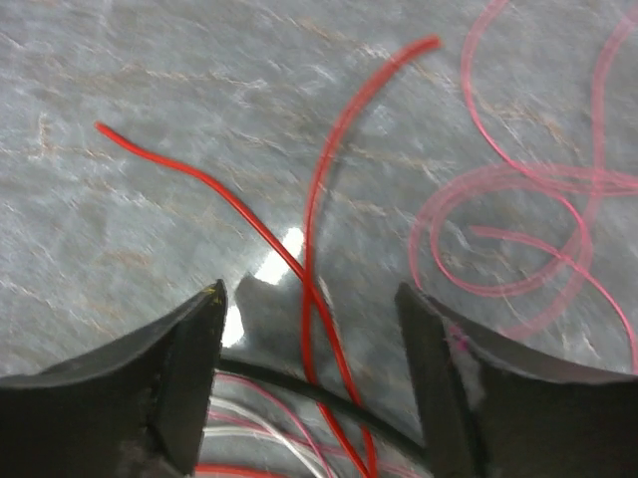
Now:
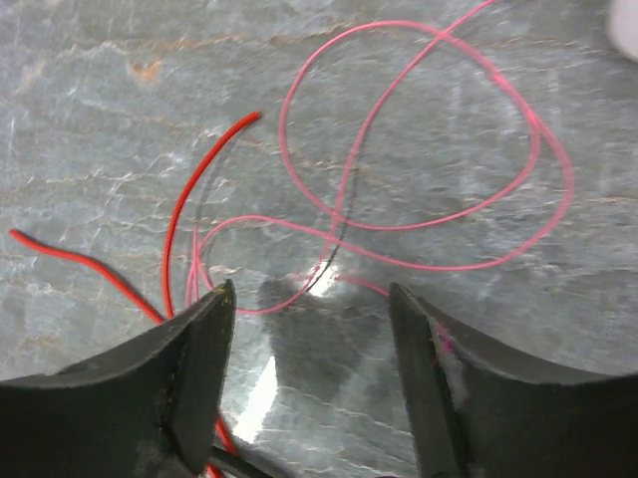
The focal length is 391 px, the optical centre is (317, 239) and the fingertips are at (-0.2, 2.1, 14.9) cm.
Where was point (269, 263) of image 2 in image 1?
[426, 211]
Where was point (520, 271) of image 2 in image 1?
out of view
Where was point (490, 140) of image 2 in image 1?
out of view
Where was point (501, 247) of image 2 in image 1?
out of view
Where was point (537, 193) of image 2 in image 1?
out of view
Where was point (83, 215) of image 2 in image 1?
[194, 119]
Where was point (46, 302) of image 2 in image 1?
[135, 213]
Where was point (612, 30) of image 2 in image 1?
out of view
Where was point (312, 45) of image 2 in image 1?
out of view
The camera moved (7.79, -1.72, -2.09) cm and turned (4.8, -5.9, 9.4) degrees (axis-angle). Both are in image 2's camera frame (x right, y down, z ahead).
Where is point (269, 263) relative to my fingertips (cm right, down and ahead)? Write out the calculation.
Same point in image 1: (426, 211)
Lens distortion: small
Corrected for the turn = (426, 211) rotated by (-4.8, 5.9, -9.4) degrees = (466, 222)
Shift in x = 466 - 269 = 197 px
Pixels from centre = 466 - 317 = 149 px
Depth = (focal length * move right - pixels from centre * move ahead) / shift = (391 * 7.79 - 149 * (-2.09)) / 197 = (3045.89 - (-311.41)) / 197 = 3357.3 / 197 = 17.0 cm
Right of the camera = (x - centre x) * depth / focal length = (269 - 317) * 17.0 / 391 = -2.1 cm
Down from the camera = (y - centre y) * depth / focal length = (263 - 239) * 17.0 / 391 = 1.0 cm
Offset = (right, down, depth) - fingertips = (-2.1, 1.0, 17.0) - (-0.2, 2.1, 14.9) = (-1.9, -1.1, 2.1) cm
Between the fingers? no
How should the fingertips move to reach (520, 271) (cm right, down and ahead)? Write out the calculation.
Same point in image 1: out of view, so can't triangulate
Depth by eye ~ 14.4 cm
Right of the camera = (x - centre x) * depth / focal length = (520 - 317) * 14.4 / 391 = 7.5 cm
Down from the camera = (y - centre y) * depth / focal length = (271 - 239) * 14.4 / 391 = 1.2 cm
Offset = (right, down, depth) - fingertips = (7.5, 1.2, 14.4) - (-0.2, 2.1, 14.9) = (7.7, -0.9, -0.5) cm
Between the fingers? no
